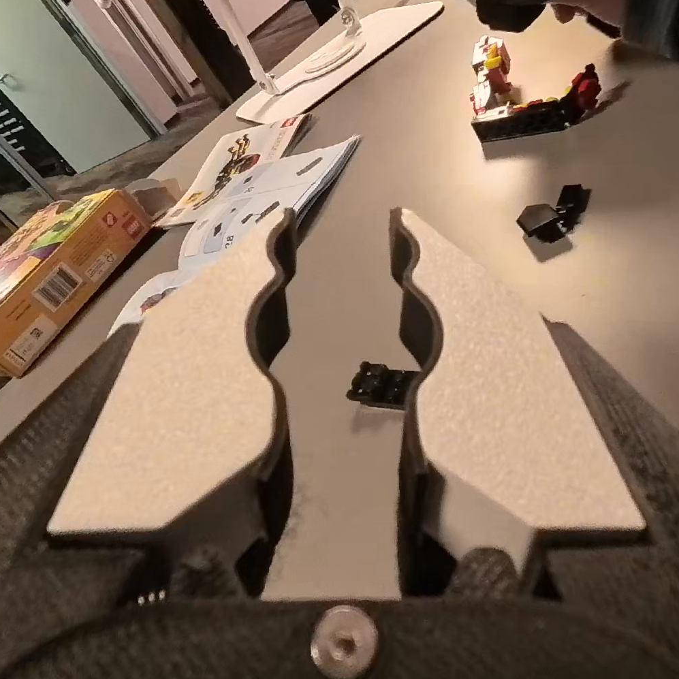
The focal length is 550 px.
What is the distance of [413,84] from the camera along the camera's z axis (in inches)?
16.68

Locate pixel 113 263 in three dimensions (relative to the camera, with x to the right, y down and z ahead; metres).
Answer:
(-0.182, -0.065, 0.441)

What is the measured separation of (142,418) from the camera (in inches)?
3.13

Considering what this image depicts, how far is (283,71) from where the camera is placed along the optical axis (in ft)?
2.20

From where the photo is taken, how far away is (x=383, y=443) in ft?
0.67

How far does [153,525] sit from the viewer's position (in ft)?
0.22

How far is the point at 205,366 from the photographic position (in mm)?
88

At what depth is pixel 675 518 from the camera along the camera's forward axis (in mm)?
67

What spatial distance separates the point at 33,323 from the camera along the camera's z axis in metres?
0.40

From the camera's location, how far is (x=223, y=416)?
0.08 meters
